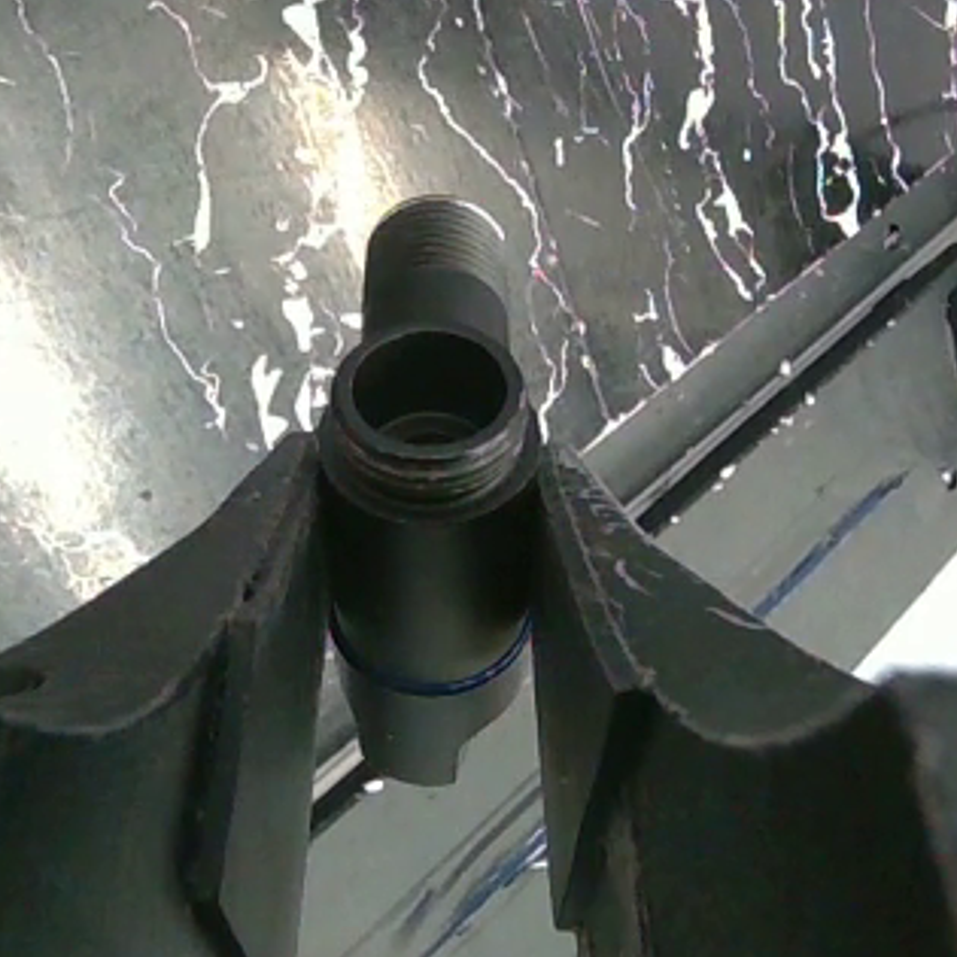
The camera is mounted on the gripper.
Does the dark pipe fitting located at (448, 642) surpass 2 inches in width? Nope.
Depth to the dark pipe fitting located at (448, 642), please. In inches, please. 5
What's the physical length of the dark pipe fitting located at (448, 642), in inches? 3
